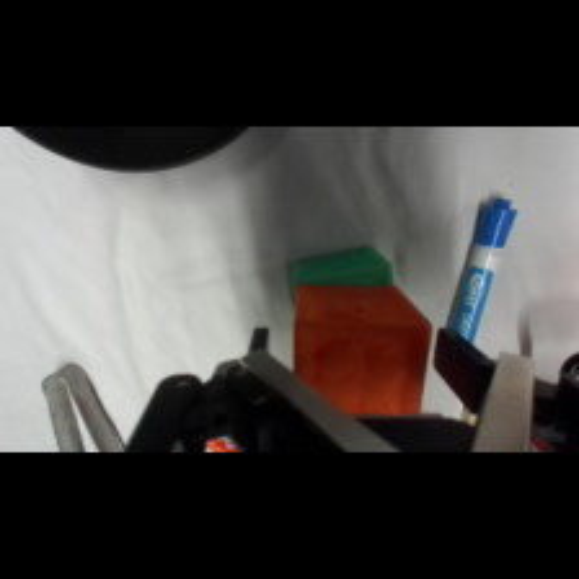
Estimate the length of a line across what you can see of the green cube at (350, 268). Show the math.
Actual size ~ 5.8 cm
Edge pixels: (292, 275), (389, 264)
Apparent size = sqrt((389 - 292)**2 + (275 - 264)**2) = 98 px
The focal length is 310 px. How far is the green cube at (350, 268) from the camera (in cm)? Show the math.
Depth = focal length * actual size / apparent size = 310 * 5.8 / 98 = 18.3 cm
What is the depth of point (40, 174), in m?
0.209
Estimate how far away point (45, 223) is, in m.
0.219
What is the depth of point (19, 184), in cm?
21.1
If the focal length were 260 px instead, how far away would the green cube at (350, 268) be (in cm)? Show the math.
Depth = focal length * actual size / apparent size = 260 * 5.8 / 98 = 15.4 cm
